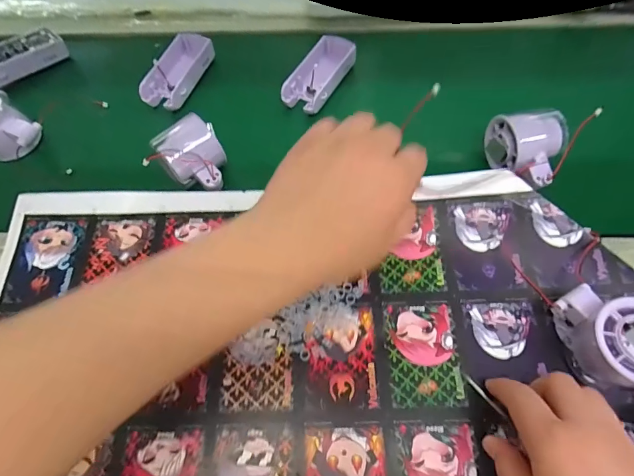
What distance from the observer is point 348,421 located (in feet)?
0.963

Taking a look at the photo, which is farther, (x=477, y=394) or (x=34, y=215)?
(x=34, y=215)

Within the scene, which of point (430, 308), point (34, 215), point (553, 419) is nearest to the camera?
point (553, 419)

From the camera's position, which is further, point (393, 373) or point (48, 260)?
point (48, 260)

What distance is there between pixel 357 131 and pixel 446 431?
224 millimetres

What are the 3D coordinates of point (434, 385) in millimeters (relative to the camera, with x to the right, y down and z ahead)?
(92, 115, 300)

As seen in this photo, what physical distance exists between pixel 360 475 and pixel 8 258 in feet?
1.198

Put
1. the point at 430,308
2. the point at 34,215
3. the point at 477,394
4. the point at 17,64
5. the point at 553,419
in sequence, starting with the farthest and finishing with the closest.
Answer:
1. the point at 17,64
2. the point at 34,215
3. the point at 430,308
4. the point at 477,394
5. the point at 553,419

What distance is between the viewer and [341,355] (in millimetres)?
315

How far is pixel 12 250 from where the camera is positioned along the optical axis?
1.205 feet

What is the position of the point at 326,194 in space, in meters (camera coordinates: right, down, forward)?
(0.005, -0.023, 0.202)

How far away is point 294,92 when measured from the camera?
1.500 feet

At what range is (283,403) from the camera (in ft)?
0.988

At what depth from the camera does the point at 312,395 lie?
0.992 ft

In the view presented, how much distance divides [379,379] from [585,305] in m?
0.163

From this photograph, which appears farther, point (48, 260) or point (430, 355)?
point (48, 260)

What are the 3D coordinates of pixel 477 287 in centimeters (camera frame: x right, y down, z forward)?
(13.9, 4.3, 33.4)

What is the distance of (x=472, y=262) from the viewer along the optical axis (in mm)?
343

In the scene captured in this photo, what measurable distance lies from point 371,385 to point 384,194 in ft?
0.550

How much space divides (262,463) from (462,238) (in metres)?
0.247

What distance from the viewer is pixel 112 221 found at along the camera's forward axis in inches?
14.78

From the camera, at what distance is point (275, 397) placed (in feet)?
0.994

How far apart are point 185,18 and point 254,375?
1.615ft
